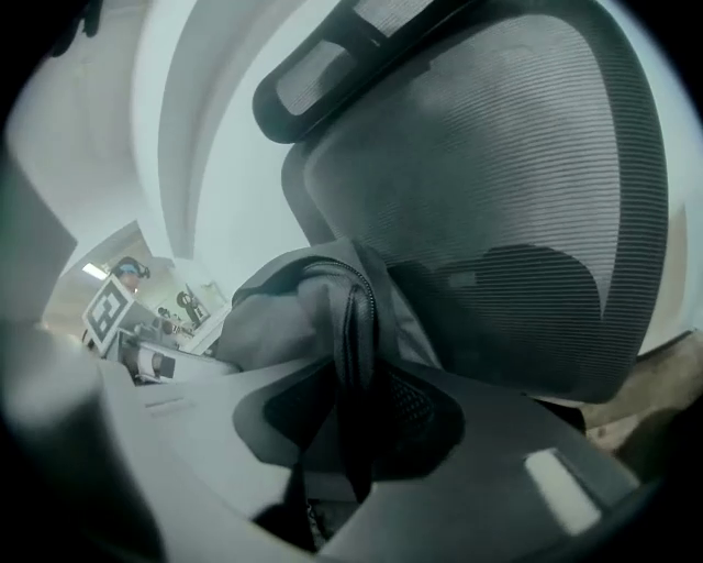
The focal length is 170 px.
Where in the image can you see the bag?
[355,319]

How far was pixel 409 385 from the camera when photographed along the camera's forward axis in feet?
0.214

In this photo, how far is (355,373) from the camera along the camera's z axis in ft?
0.297

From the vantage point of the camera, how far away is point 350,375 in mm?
90
